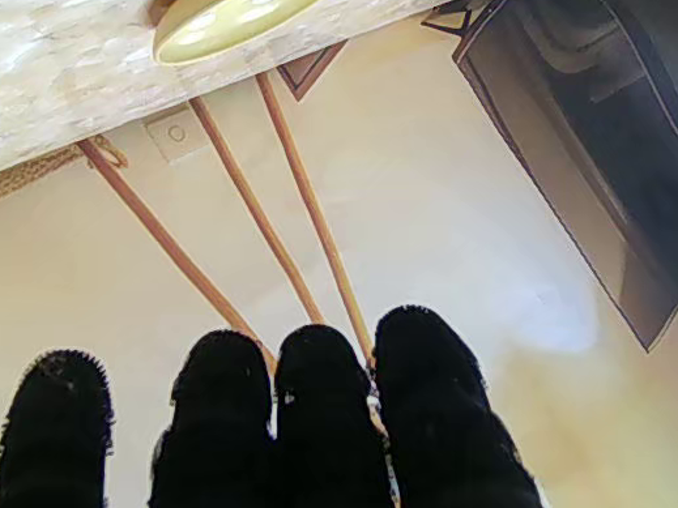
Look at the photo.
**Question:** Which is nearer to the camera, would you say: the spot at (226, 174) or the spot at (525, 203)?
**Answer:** spot at (226, 174)

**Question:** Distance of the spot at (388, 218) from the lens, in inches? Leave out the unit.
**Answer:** 26.7

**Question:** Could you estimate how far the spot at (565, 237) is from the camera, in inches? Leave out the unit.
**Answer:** 30.5

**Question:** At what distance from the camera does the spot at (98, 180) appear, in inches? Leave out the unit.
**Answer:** 22.5

